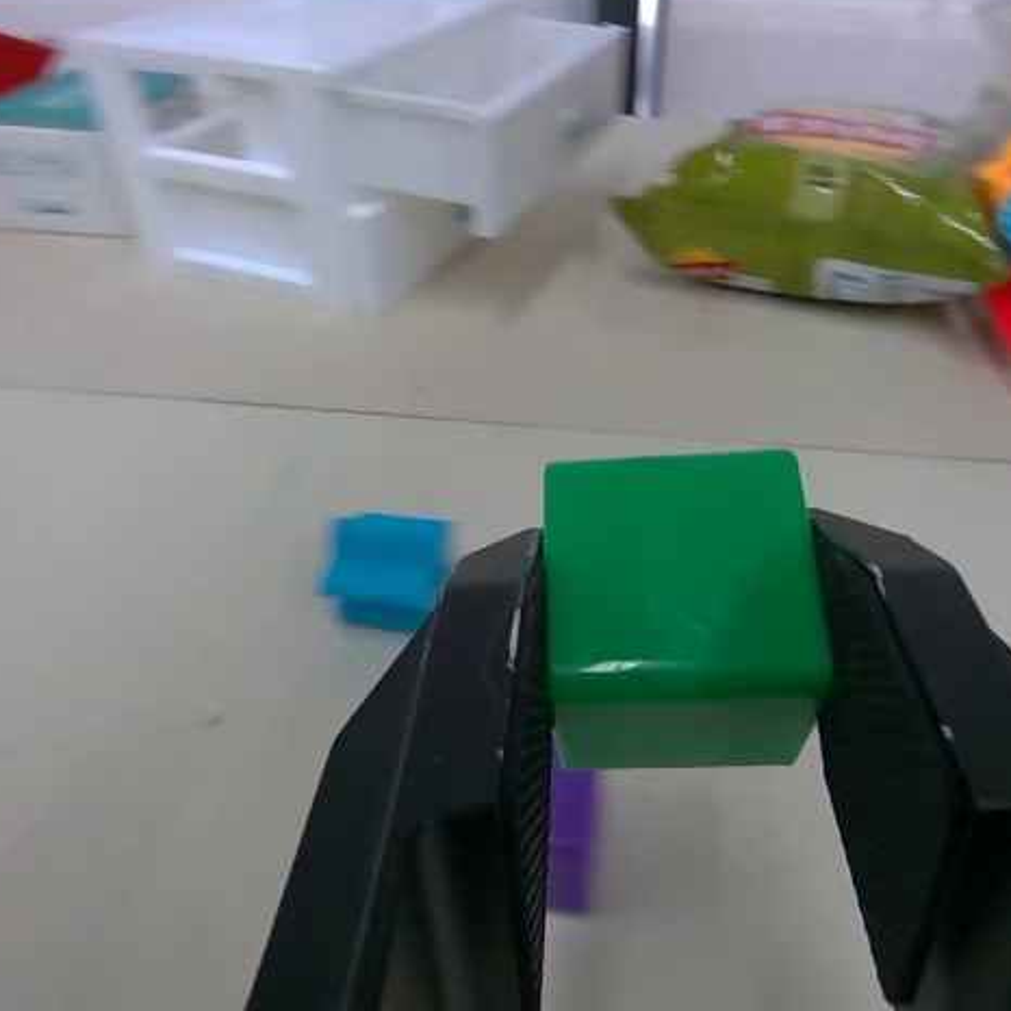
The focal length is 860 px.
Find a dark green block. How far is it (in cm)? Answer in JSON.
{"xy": [682, 597], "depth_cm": 8.7}
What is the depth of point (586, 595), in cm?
8.8
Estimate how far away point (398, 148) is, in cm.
37.6
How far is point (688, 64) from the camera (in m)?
0.795
